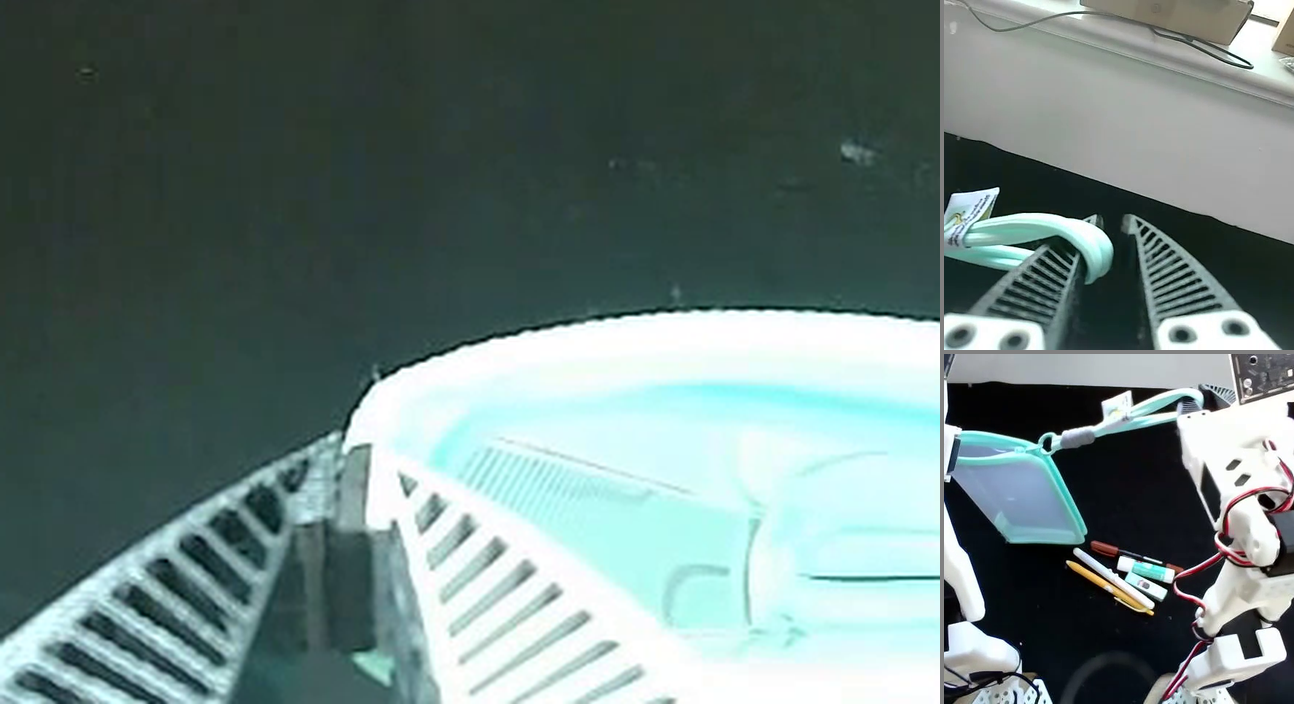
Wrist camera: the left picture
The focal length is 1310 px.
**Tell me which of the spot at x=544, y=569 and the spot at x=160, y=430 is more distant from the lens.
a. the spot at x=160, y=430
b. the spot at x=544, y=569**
a.

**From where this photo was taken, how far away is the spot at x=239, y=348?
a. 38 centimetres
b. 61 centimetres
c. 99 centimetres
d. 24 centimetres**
a.

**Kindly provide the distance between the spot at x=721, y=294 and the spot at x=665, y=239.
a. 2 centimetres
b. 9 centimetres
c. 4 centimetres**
a.

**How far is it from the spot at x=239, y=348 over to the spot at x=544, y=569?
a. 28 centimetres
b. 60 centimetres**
a.

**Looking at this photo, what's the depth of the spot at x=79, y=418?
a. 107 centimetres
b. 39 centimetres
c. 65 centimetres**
b.

